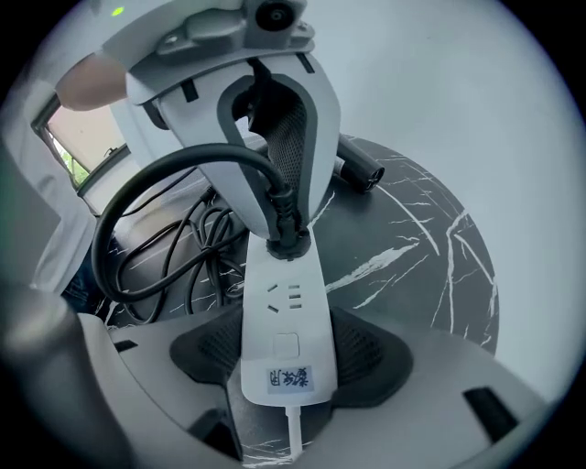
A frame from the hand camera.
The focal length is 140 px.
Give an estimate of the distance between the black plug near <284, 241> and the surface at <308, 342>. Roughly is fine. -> 0.07m
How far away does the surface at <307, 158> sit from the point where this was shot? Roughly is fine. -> 0.08m
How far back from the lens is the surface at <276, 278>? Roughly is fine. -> 0.10m
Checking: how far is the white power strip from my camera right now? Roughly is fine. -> 0.09m
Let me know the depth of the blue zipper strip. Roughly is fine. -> I don't see a blue zipper strip.
